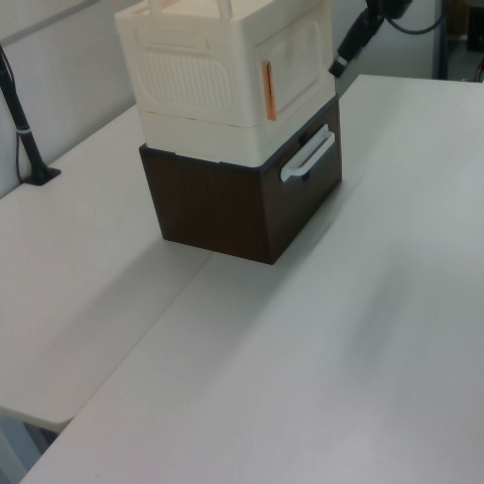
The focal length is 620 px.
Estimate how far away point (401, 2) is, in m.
0.90
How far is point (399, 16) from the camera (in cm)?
93.0
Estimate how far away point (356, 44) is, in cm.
91.6
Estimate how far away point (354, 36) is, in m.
0.91
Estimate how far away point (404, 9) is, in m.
0.92
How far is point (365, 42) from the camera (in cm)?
94.6
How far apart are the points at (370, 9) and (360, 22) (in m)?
0.03
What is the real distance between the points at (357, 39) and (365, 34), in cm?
1.4
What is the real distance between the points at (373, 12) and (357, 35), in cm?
4.3
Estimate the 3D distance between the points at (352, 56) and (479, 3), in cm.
20.8
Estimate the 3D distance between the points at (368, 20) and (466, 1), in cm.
17.4
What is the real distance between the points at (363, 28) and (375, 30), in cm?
5.0
